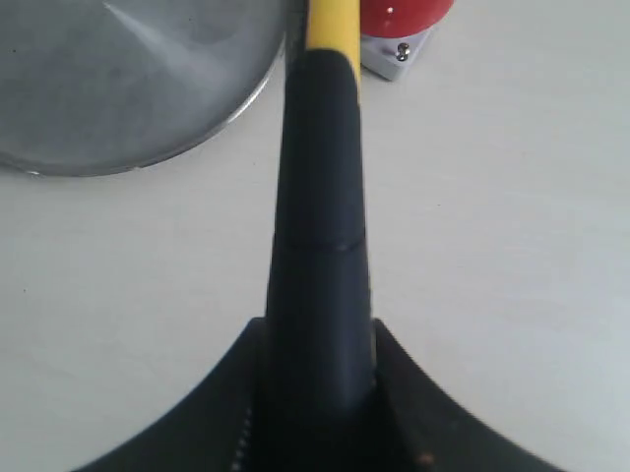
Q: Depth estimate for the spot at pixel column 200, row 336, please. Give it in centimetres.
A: 28.4 cm
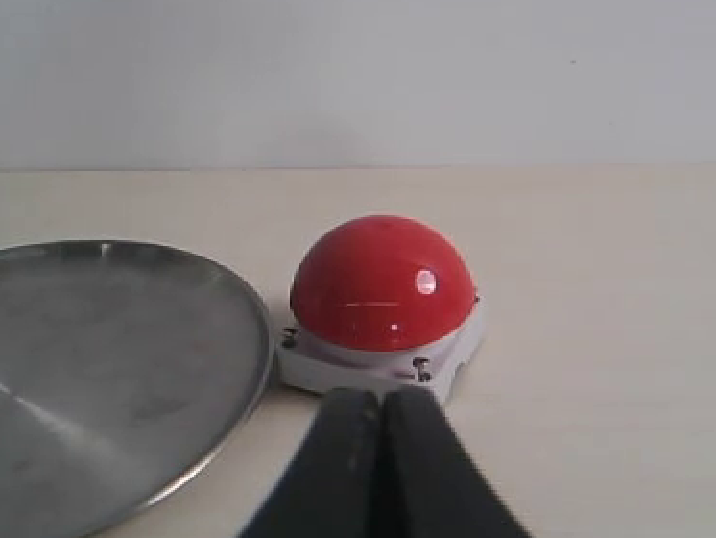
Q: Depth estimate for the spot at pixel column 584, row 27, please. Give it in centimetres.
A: 65.2 cm
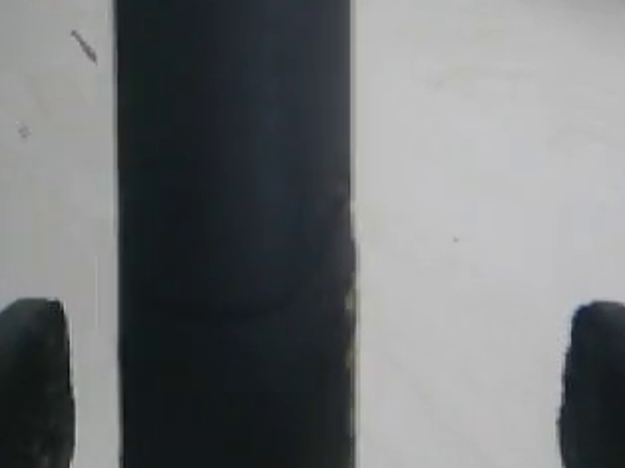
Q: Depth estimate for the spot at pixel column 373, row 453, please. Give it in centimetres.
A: 24.7 cm
